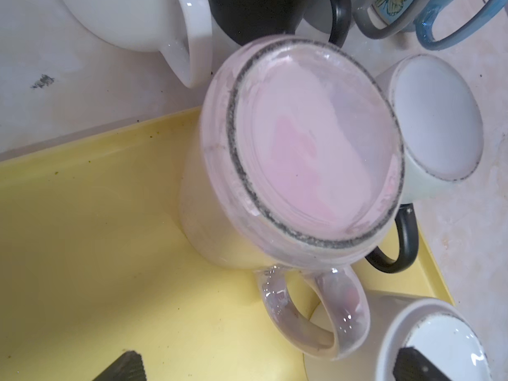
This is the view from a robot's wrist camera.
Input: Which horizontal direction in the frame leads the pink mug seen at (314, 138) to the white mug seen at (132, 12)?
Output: left
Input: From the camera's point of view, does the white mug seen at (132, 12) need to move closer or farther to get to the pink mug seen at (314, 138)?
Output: closer
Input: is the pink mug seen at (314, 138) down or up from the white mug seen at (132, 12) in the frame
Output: down
